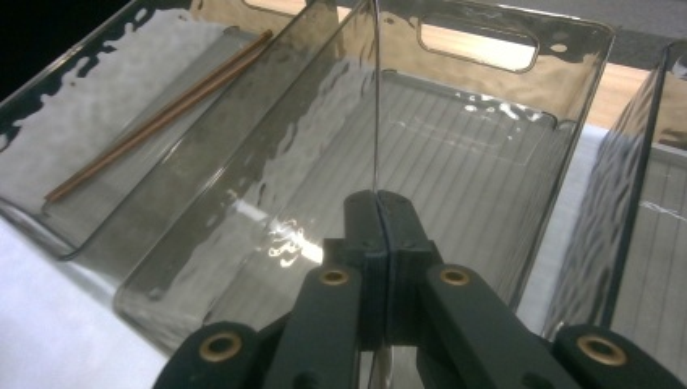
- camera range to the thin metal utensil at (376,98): 12 in.
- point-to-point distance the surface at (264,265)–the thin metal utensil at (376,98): 6 in.
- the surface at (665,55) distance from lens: 7 in.
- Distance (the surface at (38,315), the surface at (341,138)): 10 in.
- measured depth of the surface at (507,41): 9 in.
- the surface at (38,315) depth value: 10 in.
